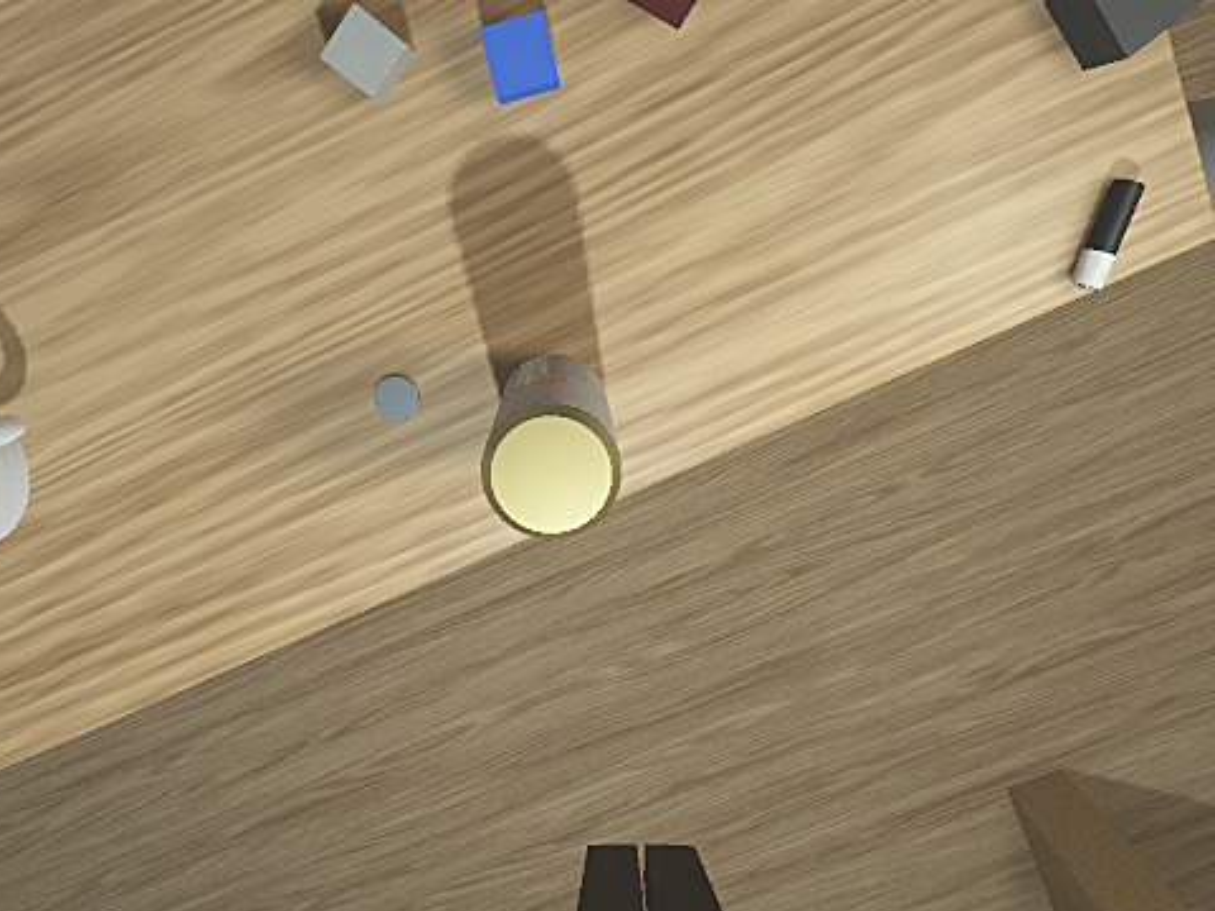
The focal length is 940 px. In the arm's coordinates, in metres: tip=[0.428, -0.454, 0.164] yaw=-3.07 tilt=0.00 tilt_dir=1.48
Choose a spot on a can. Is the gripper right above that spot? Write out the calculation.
Can: pixel (553, 449)
Going straight down, the gripper lands at: (590, 436)
Error right in the picture ~ -0.013 m
Error up in the picture ~ -0.005 m
Picture right, in the arm's axes = (cos(yaw), sin(yaw)) = (cos(-3.07), sin(-3.07)) = (-0.997, -0.072)
Picture up, in the arm's axes = (-sin(yaw), cos(yaw)) = (0.072, -0.997)
Move = error right * picture right + error up * picture up = -0.013 * (-0.997, -0.072) + (-0.005) * (0.072, -0.997) = (0.013, 0.006) m
Goal = tip + move = (0.428, -0.454) + (0.013, 0.006) = (0.441, -0.448) m
Distance to move = sqrt(0.013**2 + 0.006**2) = 0.014 m
Lined up (within 0.02 m)? 0.014 < 0.02, so yes
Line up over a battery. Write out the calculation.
Battery: pixel (1107, 234)
Going straight down, the gripper lands at: (590, 436)
Error right in the picture ~ 0.246 m
Error up in the picture ~ 0.070 m
Picture right, in the arm's axes = (cos(yaw), sin(yaw)) = (cos(-3.07), sin(-3.07)) = (-0.997, -0.072)
Picture up, in the arm's axes = (-sin(yaw), cos(yaw)) = (0.072, -0.997)
Move = error right * picture right + error up * picture up = 0.246 * (-0.997, -0.072) + 0.070 * (0.072, -0.997) = (-0.240, -0.088) m
Goal = tip + move = (0.428, -0.454) + (-0.240, -0.088) = (0.188, -0.542) m
Distance to move = sqrt((-0.240)**2 + (-0.088)**2) = 0.256 m
Lined up before the move (within 0.02 m)? 0.256 >= 0.02, so no
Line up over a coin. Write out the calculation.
Coin: pixel (396, 398)
Going straight down, the gripper lands at: (590, 436)
Error right in the picture ~ -0.094 m
Error up in the picture ~ -0.012 m, after correcting for the viewing angle (in raw pixels, the point is above the landing spot)
Picture right, in the arm's axes = (cos(yaw), sin(yaw)) = (cos(-3.07), sin(-3.07)) = (-0.997, -0.072)
Picture up, in the arm's axes = (-sin(yaw), cos(yaw)) = (0.072, -0.997)
Move = error right * picture right + error up * picture up = -0.094 * (-0.997, -0.072) + (-0.012) * (0.072, -0.997) = (0.093, 0.019) m
Goal = tip + move = (0.428, -0.454) + (0.093, 0.019) = (0.521, -0.435) m
Distance to move = sqrt(0.093**2 + 0.019**2) = 0.095 m
Lined up before the move (within 0.02 m)? 0.095 >= 0.02, so no
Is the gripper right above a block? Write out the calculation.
Block: pixel (520, 56)
Going straight down, the gripper lands at: (590, 436)
Error right in the picture ~ -0.029 m
Error up in the picture ~ 0.142 m
Picture right, in the arm's axes = (cos(yaw), sin(yaw)) = (cos(-3.07), sin(-3.07)) = (-0.997, -0.072)
Picture up, in the arm's axes = (-sin(yaw), cos(yaw)) = (0.072, -0.997)
Move = error right * picture right + error up * picture up = -0.029 * (-0.997, -0.072) + 0.142 * (0.072, -0.997) = (0.039, -0.139) m
Goal = tip + move = (0.428, -0.454) + (0.039, -0.139) = (0.467, -0.593) m
Distance to move = sqrt(0.039**2 + (-0.139)**2) = 0.144 m
Lined up (within 0.02 m)? 0.144 >= 0.02, so no
